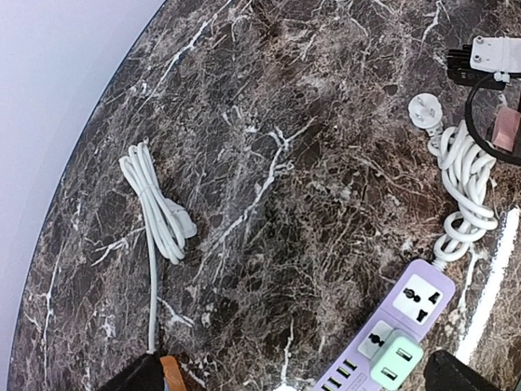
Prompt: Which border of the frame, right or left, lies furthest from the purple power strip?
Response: Left.

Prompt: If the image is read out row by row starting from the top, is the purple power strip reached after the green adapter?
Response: No.

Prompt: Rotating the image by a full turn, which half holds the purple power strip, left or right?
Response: Right.

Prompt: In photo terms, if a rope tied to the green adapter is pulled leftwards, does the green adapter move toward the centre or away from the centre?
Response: Toward the centre.

